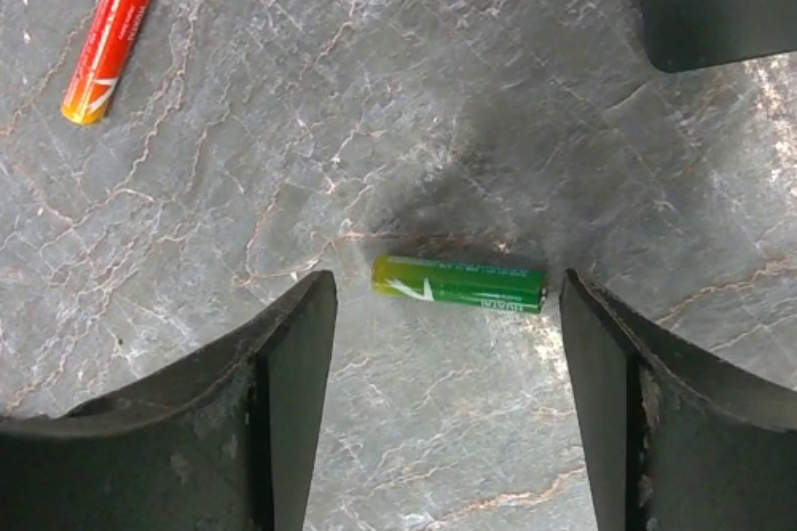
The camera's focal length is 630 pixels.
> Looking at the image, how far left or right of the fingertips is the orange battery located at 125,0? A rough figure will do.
left by 8 centimetres
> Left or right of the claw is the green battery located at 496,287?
right
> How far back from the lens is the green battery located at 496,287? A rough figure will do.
15 centimetres
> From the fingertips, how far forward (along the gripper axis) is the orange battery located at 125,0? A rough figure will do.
6 centimetres
